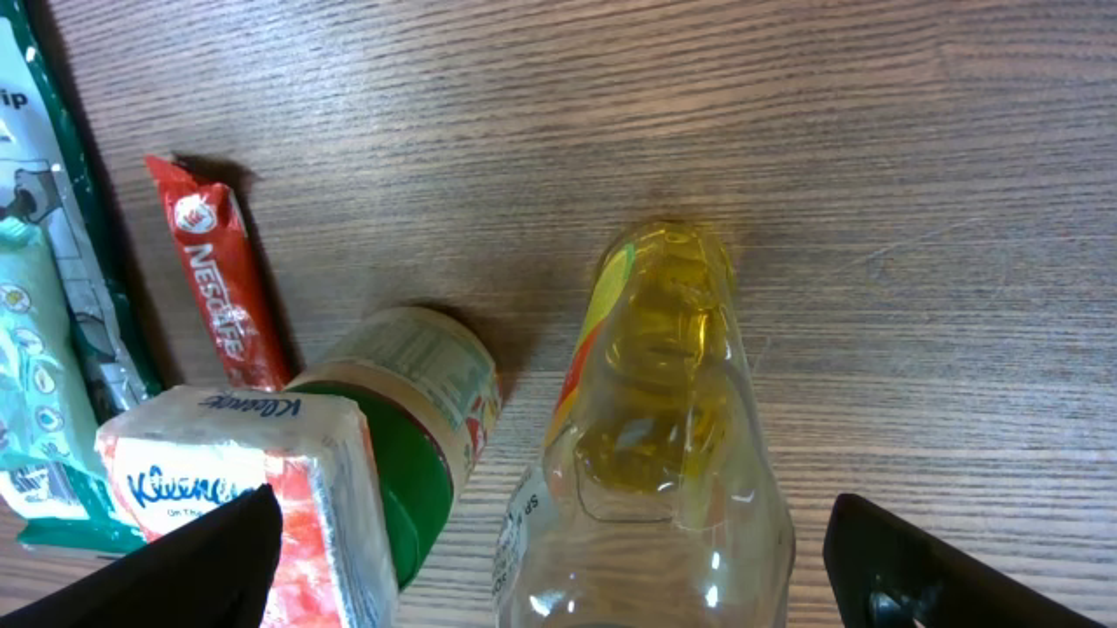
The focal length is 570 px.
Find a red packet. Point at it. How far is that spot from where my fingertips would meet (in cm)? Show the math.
Where the fingertips would meet: pixel (551, 520), depth ≈ 9.5 cm
Red packet: pixel (199, 203), depth ≈ 20.7 cm
Forward = object depth - fingertip depth = 20.7 - 9.5 = 11.2 cm
Right of the fingertips ≈ -13.0 cm
Down from the fingertips ≈ -7.5 cm
Straight-line distance = sqrt(forward^2 + right^2 + down^2) = sqrt(11.2^2 + (-13.0)^2 + (-7.5)^2) = 18.7 cm
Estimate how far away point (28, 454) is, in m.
0.264
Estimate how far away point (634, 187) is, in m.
0.184
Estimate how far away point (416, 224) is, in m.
0.205
